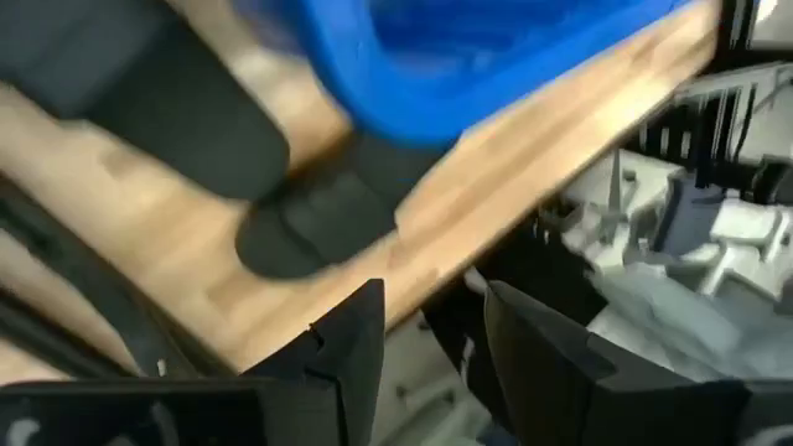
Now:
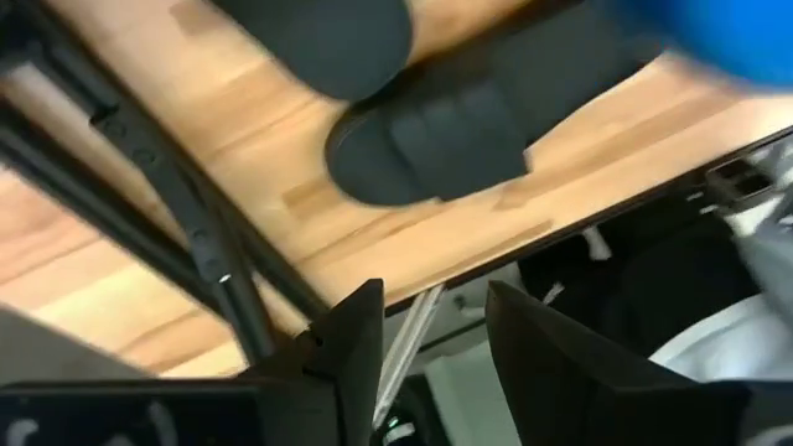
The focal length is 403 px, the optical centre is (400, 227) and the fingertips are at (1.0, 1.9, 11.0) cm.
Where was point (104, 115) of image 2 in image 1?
[42, 243]
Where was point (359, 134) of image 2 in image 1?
[261, 225]
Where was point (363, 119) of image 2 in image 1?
[263, 213]
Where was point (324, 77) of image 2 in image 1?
[226, 185]
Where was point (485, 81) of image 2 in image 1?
[347, 170]
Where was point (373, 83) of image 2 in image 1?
[265, 185]
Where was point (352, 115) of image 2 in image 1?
[254, 212]
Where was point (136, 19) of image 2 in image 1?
[71, 169]
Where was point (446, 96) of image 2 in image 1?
[323, 185]
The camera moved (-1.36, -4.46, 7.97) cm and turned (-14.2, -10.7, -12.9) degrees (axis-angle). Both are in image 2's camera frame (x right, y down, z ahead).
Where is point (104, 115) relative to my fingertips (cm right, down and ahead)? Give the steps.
Match in image 1: (42, 243)
Lens distortion: small
Corrected for the turn = (42, 243) rotated by (14.2, 10.7, 12.9) degrees = (162, 81)
Parallax in x = 162 − 104 = 58 px
Pixels from centre = 162 − 400 = -238 px
Depth = (focal length × move right − pixels from centre × move ahead) / parallax = (403 × (-1.36) − (-238) × 7.97) / 58 = (-548.08 − (-1896.86)) / 58 = 1348.78 / 58 = 23.3 cm
Right of the camera ≈ -17.4 cm
Down from the camera ≈ -6.5 cm
Offset = (right, down, depth) − fingertips = (-17.4, -6.5, 23.3) − (1.0, 1.9, 11.0) = (-18.4, -8.4, 12.3) cm
Between the fingers? no
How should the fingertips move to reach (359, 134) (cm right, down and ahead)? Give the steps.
Match in image 1: (261, 225)
Lens distortion: small
Corrected for the turn = (261, 225) rotated by (14.2, 10.7, 12.9) degrees = (352, 103)
Parallax in y = 103 − 134 = -31 px
Pixels from centre = 103 − 227 = -124 px
Depth = (focal length × move down − pixels from centre × move ahead) / parallax = (403 × (-4.46) − (-124) × 7.97) / (-31) = (-1797.38 − (-988.28)) / (-31) = -809.1 / (-31) = 26.1 cm
Right of the camera = (x − centre x) × depth / focal length = (359 − 400) × 26.1 / 403 = -2.7 cm
Down from the camera = (y − centre y) × depth / focal length = (134 − 227) × 26.1 / 403 = -6.0 cm
Offset = (right, down, depth) − fingertips = (-2.7, -6.0, 26.1) − (1.0, 1.9, 11.0) = (-3.7, -7.9, 15.1) cm
Between the fingers? no
